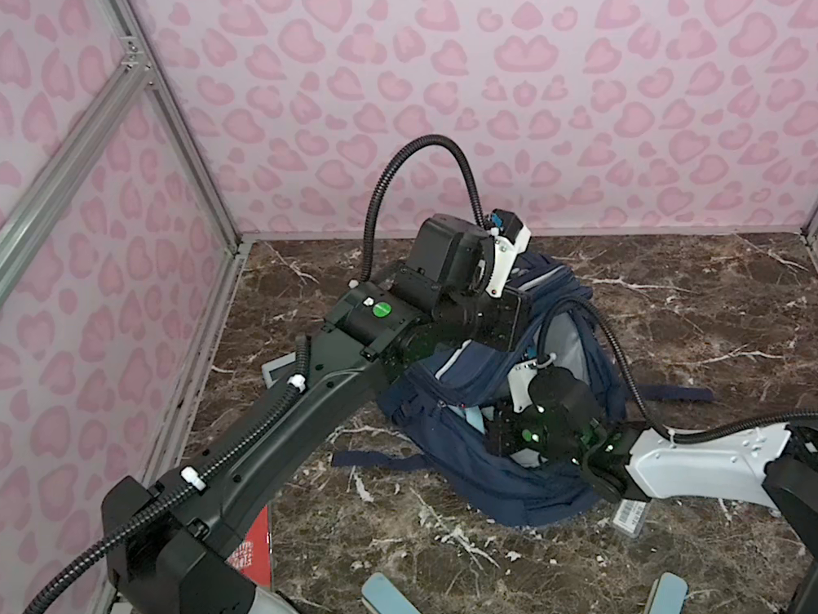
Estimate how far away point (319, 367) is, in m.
0.49
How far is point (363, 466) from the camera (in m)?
0.92
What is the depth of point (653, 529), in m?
0.86
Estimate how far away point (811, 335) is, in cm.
106.9
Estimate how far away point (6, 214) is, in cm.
71.6
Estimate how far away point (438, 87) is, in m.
1.03
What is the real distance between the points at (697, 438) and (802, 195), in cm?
80.1
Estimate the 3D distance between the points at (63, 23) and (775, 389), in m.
1.17
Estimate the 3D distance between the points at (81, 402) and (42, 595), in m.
0.56
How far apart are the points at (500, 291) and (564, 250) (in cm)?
56.7
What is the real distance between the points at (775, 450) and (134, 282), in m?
0.93
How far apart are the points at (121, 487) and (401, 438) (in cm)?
53.0
